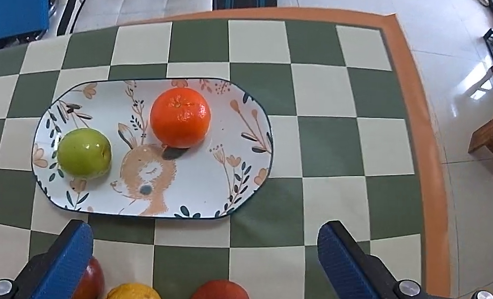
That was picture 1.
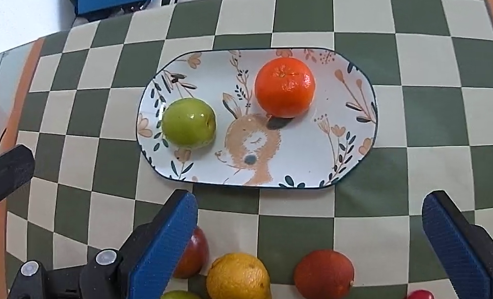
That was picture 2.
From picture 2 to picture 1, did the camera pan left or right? Right
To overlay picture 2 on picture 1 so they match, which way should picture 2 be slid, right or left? Left
